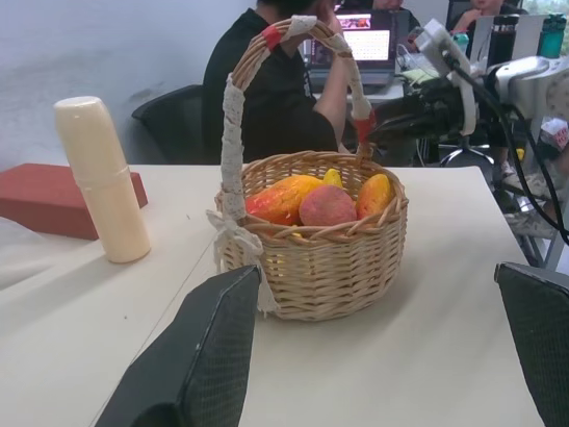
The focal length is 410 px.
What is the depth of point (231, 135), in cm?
31.5
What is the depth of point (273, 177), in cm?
49.4
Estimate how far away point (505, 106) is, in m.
0.41
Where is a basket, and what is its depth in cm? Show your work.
Location: (325, 273)
Edges: (301, 319), (326, 26)
Span in pixels = √((326 - 301)² + (319 - 26)²) = 294 px
True span ≈ 25.7 cm
Distance = focal length · true span / span in pixels = 410 · 25.7 / 294 = 35.8 cm
